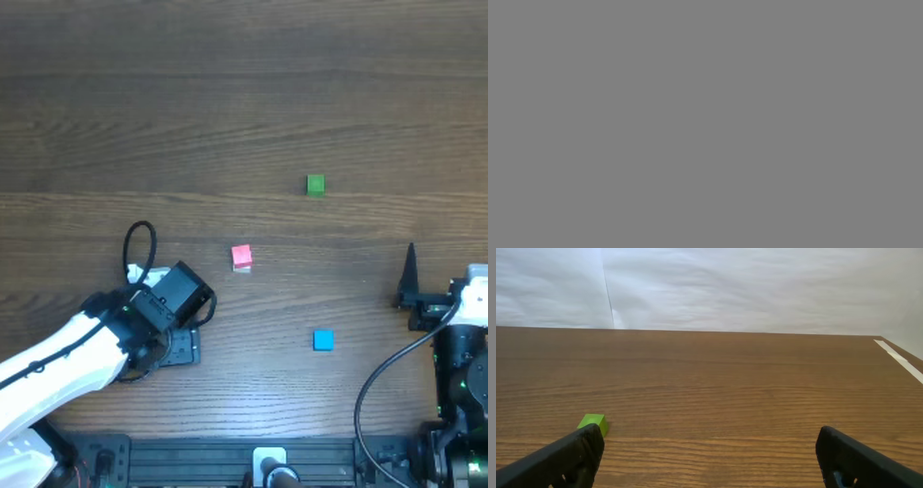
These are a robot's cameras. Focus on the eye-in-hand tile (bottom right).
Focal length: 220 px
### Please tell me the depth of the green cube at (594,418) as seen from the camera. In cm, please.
Approximately 30.5 cm

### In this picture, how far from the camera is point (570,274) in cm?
Approximately 54.7 cm

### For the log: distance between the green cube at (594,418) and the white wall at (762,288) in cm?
Approximately 50.3 cm

